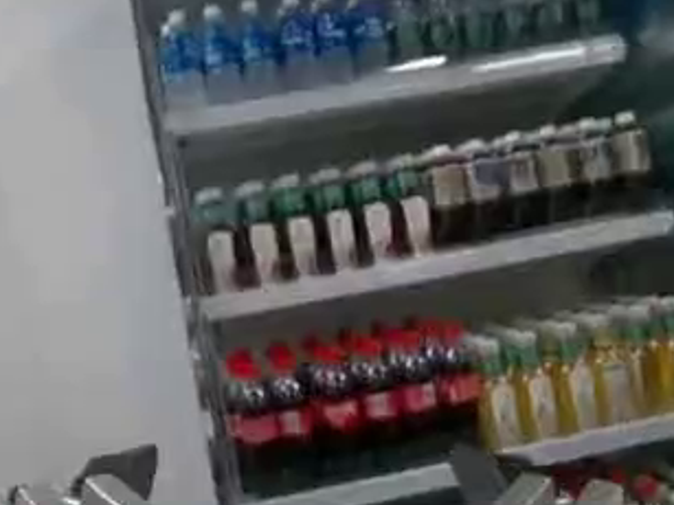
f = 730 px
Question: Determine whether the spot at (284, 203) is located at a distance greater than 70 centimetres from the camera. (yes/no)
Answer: yes

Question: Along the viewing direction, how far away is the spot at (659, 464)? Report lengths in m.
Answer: 1.533

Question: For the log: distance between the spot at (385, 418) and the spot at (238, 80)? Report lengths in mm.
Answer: 689

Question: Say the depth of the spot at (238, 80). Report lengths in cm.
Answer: 139.3

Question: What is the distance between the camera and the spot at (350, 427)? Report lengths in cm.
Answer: 126.3

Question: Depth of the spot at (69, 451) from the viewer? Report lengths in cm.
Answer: 170.1

